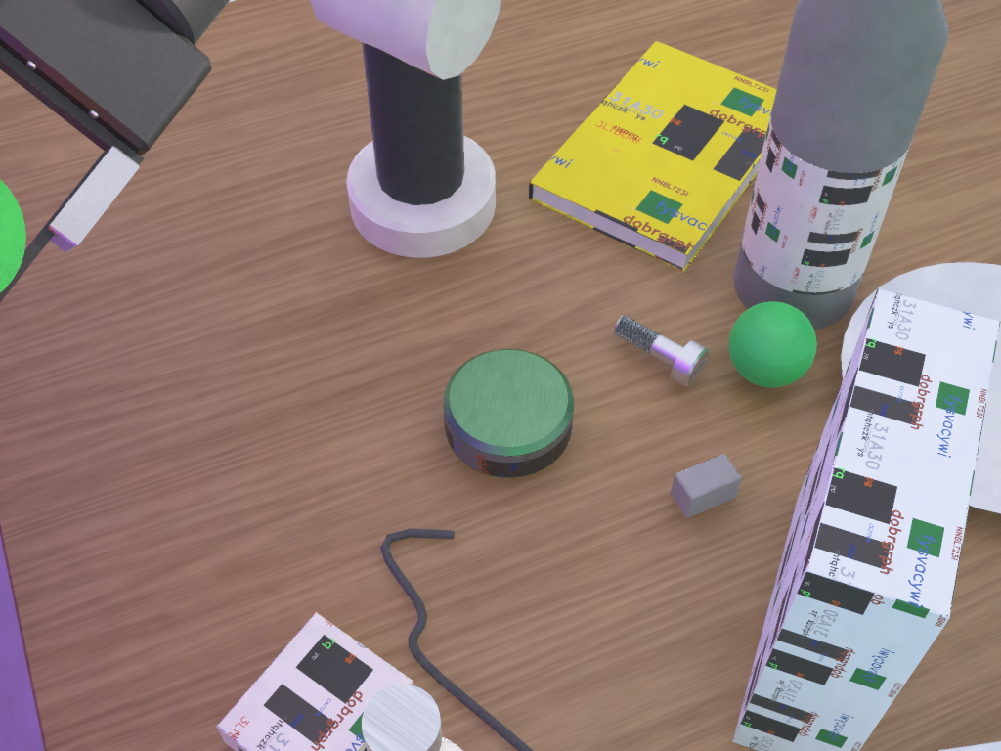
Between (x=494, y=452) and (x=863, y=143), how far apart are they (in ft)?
0.955

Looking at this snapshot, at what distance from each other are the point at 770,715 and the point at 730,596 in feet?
0.359

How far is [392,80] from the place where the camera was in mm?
807

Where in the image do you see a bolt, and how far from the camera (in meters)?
[666, 350], 0.836 meters

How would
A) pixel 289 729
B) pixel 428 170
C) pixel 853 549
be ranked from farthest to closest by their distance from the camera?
pixel 428 170
pixel 289 729
pixel 853 549

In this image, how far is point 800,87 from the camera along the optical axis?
0.723m

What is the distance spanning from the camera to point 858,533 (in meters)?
0.540

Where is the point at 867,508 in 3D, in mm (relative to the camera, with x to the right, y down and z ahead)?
(163, 59, 547)

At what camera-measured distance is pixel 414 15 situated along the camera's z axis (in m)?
0.740

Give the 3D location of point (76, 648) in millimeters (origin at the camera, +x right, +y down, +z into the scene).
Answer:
(-252, 162, 731)

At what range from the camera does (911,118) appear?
727mm

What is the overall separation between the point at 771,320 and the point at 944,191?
0.249 meters

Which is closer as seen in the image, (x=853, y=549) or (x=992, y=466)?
(x=853, y=549)

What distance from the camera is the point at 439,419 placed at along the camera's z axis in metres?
0.829

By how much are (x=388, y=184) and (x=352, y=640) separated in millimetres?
346

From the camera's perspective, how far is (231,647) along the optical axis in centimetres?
73.2

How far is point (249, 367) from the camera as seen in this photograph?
85.5 cm

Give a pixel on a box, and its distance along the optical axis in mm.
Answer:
[873,530], 541 mm

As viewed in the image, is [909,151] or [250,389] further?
[909,151]
